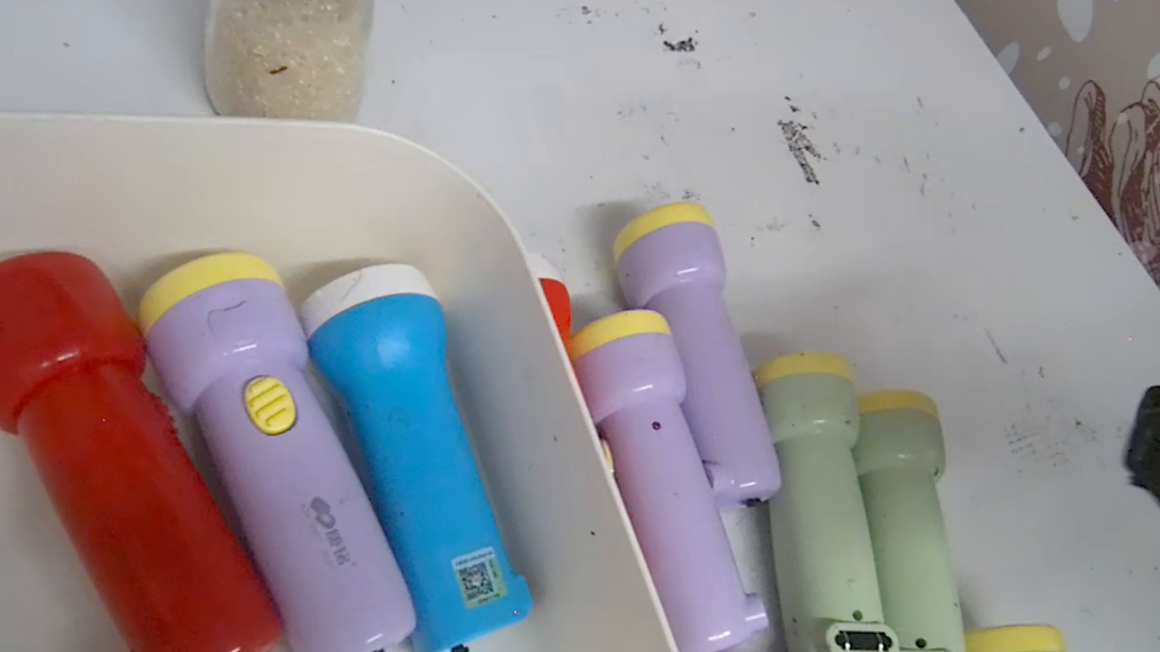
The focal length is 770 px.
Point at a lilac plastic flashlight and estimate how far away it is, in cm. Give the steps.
Location: (227, 344)
Edge pixels: (224, 485), (338, 439)
Span in pixels = sqrt((338 - 224)^2 + (485 - 439)^2) = 123 px
True span ≈ 3.4 cm
Depth = focal length * true span / span in pixels = 770 * 3.4 / 123 = 21.3 cm
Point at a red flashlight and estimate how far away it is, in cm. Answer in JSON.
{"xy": [37, 325], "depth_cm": 20.7}
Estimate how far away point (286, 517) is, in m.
0.215
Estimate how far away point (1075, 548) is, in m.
0.403
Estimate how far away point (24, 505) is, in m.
0.226
